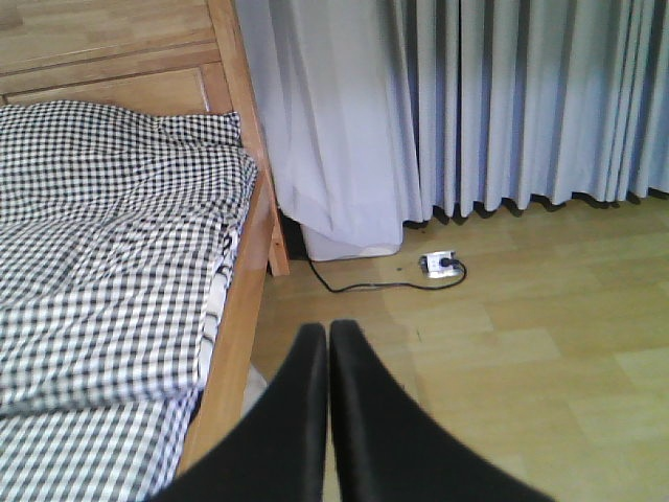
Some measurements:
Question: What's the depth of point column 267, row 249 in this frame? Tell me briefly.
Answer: In this image, the depth of point column 267, row 249 is roughly 4.9 feet.

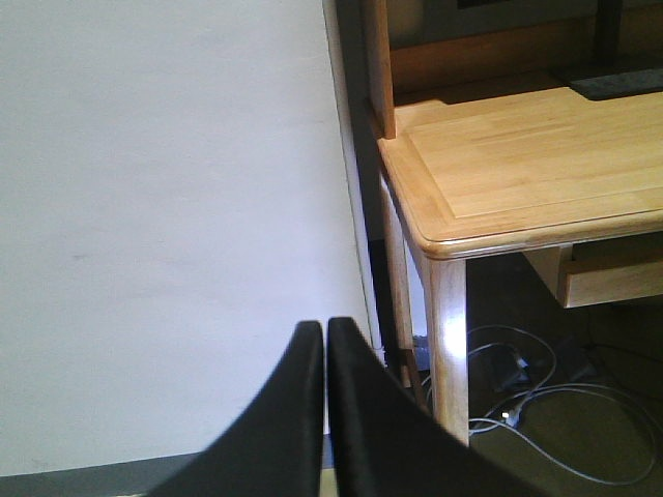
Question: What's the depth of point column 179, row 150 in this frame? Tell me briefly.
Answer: In this image, the depth of point column 179, row 150 is roughly 2.5 feet.

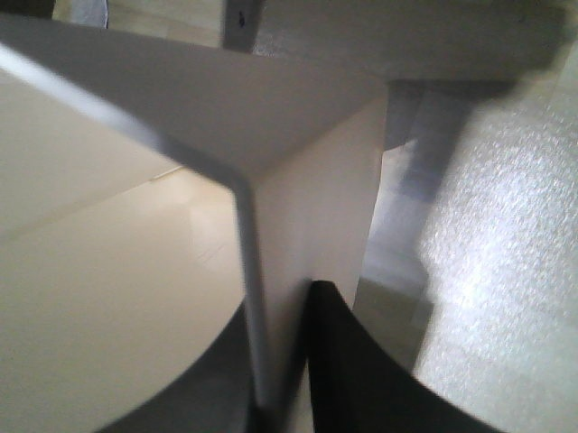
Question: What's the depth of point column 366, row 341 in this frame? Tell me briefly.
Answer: In this image, the depth of point column 366, row 341 is roughly 0.3 feet.

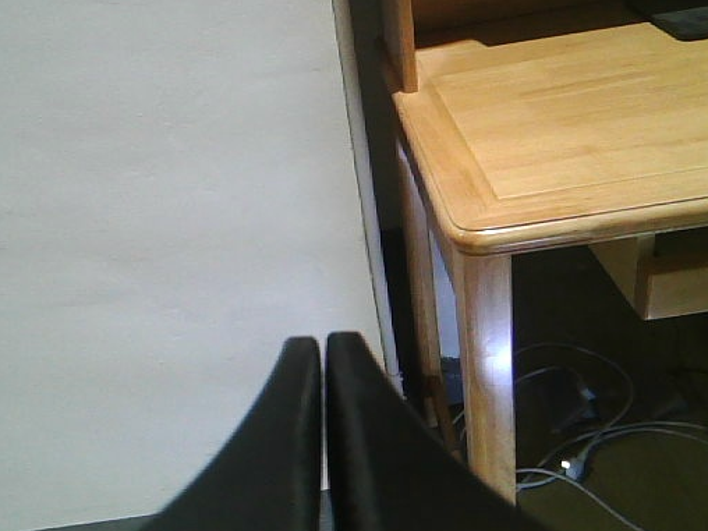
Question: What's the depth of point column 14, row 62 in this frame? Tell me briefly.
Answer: In this image, the depth of point column 14, row 62 is roughly 2.3 feet.

